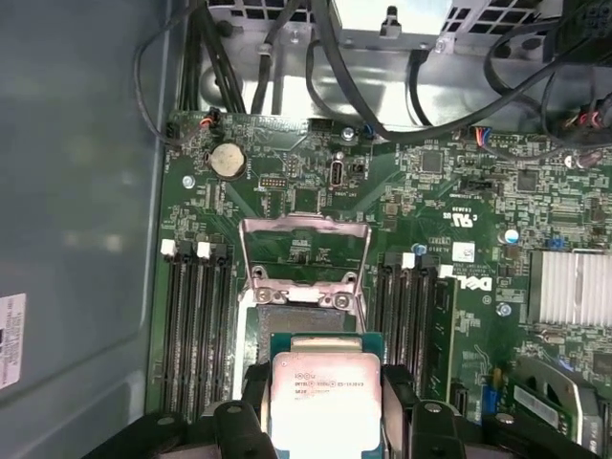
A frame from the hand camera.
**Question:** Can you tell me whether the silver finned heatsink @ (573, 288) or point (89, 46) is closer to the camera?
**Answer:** point (89, 46)

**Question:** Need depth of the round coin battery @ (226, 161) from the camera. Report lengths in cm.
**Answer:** 22.5

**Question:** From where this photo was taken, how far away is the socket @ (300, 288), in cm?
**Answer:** 21.9

